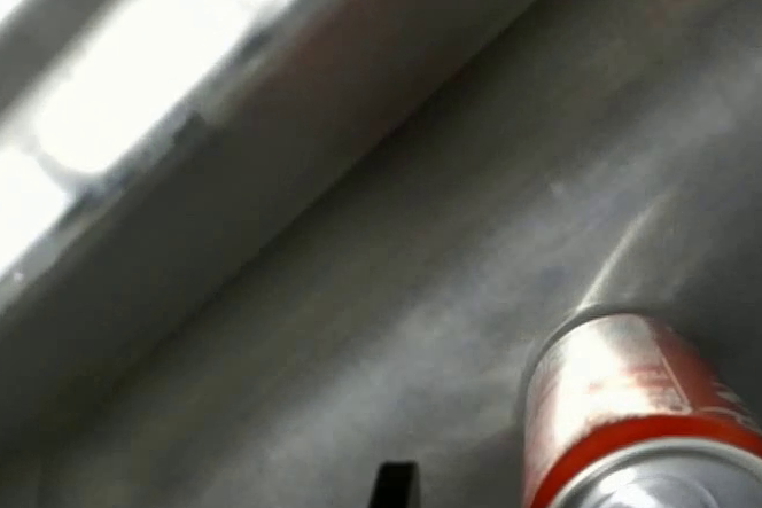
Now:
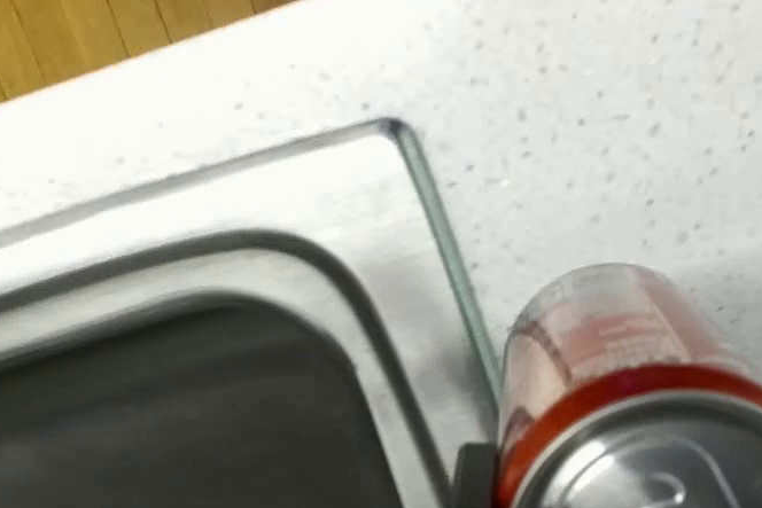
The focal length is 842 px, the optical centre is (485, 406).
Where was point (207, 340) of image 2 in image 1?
out of view
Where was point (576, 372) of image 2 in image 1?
moved
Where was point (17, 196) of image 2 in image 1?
out of view
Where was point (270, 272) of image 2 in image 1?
out of view
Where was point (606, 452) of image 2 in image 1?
moved
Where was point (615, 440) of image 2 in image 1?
moved
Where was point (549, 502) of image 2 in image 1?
moved
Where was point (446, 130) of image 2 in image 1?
out of view
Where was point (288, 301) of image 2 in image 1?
out of view
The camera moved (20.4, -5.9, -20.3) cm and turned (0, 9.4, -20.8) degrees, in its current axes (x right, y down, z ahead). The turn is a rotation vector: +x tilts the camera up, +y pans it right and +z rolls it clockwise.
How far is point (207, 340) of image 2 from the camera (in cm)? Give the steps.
Same point in image 1: out of view, so can't triangulate
Depth ≈ 42.3 cm
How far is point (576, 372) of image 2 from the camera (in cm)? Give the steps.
Same point in image 1: it moved, so can't triangulate
Depth ≈ 14.4 cm
